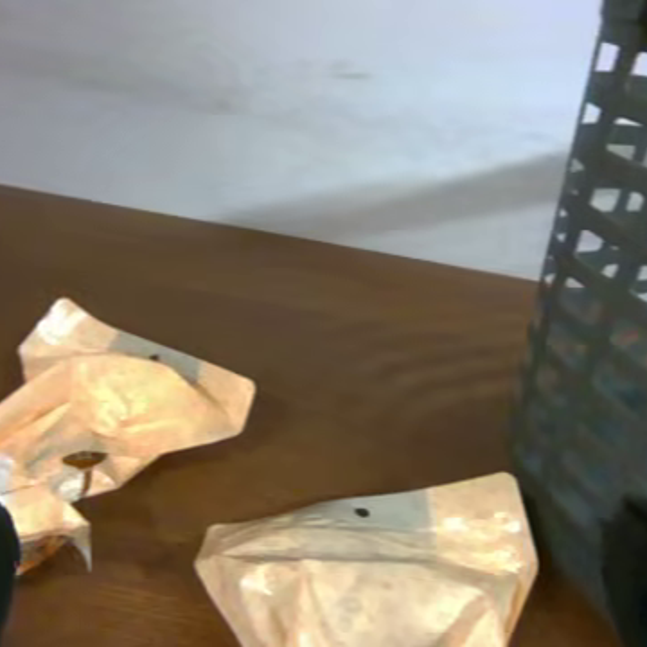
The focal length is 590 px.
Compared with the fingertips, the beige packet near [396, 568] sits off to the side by 2.9cm right.
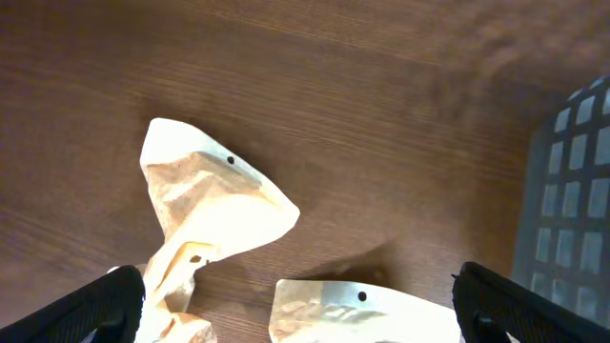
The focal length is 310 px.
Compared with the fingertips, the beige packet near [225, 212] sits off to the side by 6.4cm left.
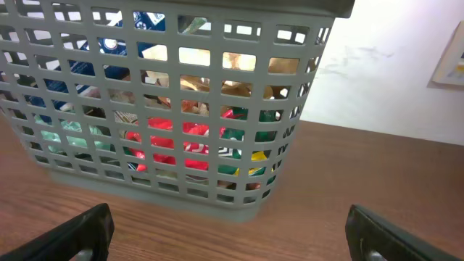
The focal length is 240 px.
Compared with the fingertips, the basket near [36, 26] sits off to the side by 15.8cm left.
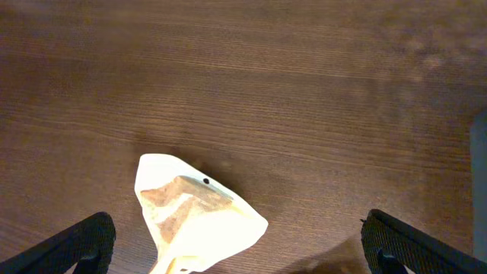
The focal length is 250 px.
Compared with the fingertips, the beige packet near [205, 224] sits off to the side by 3.6cm left.
